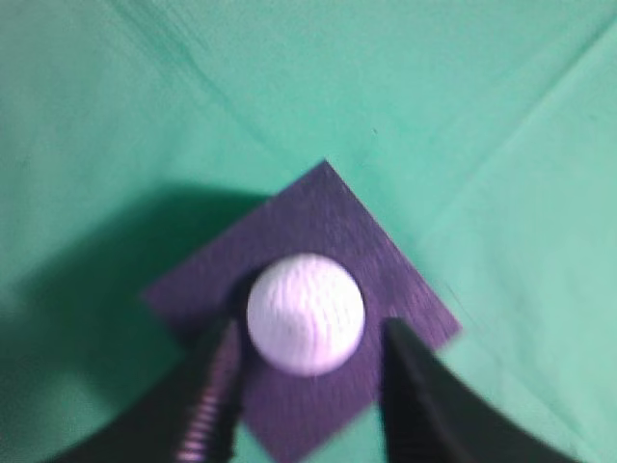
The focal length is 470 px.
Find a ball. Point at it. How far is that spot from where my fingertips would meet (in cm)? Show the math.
Where the fingertips would meet: pixel (306, 313), depth ~ 12.1 cm
Ball: pixel (305, 311), depth ~ 14.3 cm
Ahead = object depth - fingertip depth = 14.3 - 12.1 = 2.2 cm
Right of the fingertips ~ -0.1 cm
Down from the fingertips ~ 0.4 cm
Distance = sqrt(ahead**2 + right**2 + down**2) = sqrt(2.2**2 + (-0.1)**2 + 0.4**2) = 2.2 cm
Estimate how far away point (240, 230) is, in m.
0.161
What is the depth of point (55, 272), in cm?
23.4
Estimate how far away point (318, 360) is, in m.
0.148
